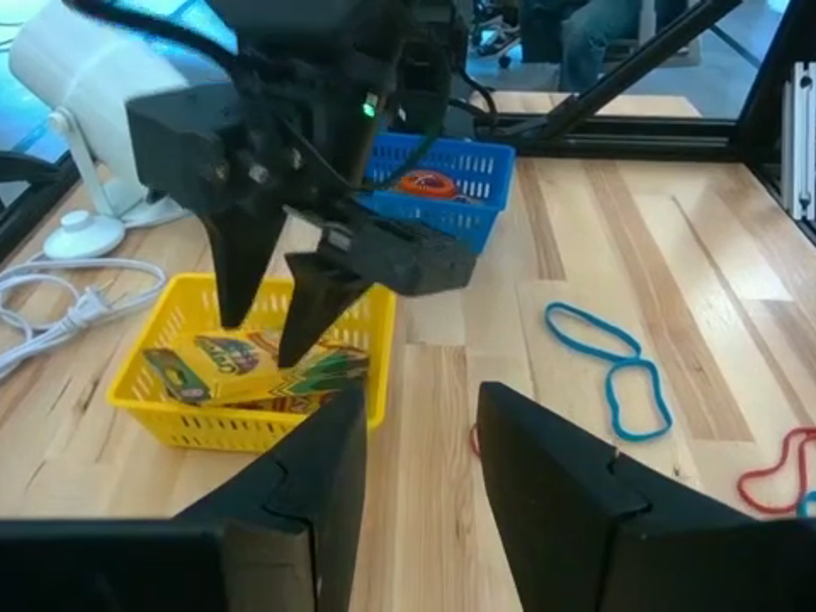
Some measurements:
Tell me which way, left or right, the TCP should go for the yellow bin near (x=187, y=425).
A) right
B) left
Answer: B
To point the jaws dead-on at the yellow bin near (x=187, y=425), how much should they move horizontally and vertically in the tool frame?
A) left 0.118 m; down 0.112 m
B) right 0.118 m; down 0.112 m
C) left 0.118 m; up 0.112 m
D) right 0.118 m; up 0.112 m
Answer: A
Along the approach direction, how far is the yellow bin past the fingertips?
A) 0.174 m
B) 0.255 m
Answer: A
